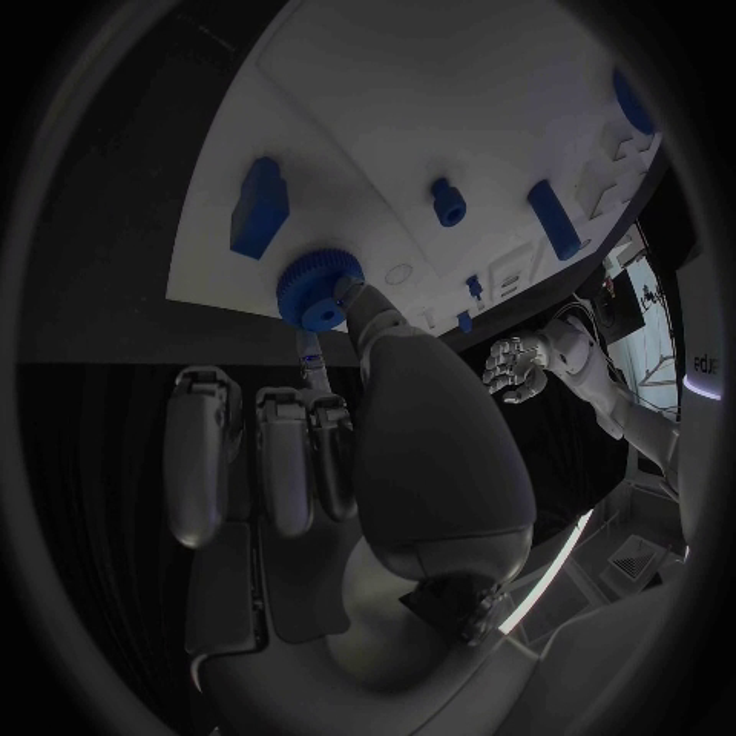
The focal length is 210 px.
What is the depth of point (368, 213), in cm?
10.4
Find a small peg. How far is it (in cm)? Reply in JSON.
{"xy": [446, 201], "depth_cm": 7.4}
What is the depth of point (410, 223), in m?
0.10
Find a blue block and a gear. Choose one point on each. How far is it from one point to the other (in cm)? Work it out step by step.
Blue block: at (256, 207), depth ≈ 5.2 cm
Gear: at (318, 287), depth ≈ 12.4 cm
Gap across the image ≈ 0.5 cm
Depth gap = 12.4 − 5.2 = 7.2 cm
Total distance = √(gap across the image² + depth gap²) = √(0.5² + 7.2²) = 7.2 cm
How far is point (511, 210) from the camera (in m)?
0.11
